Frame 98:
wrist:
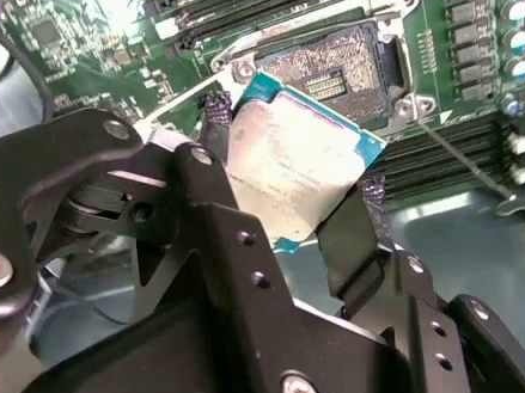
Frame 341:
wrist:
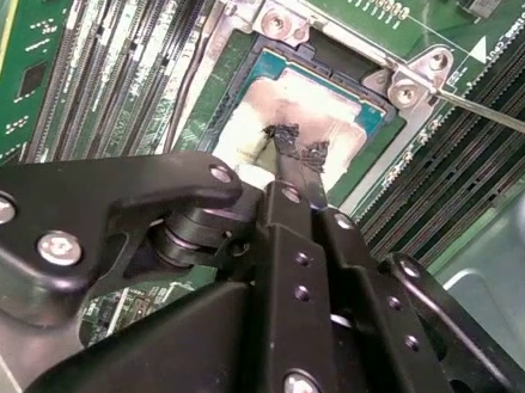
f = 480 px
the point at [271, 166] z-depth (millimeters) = 150
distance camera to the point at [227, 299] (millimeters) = 82
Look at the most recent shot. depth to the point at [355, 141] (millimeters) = 156
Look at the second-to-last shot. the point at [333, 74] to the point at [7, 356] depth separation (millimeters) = 176
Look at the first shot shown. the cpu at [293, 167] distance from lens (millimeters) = 145
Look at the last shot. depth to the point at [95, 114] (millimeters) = 155
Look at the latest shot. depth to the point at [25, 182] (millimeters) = 77
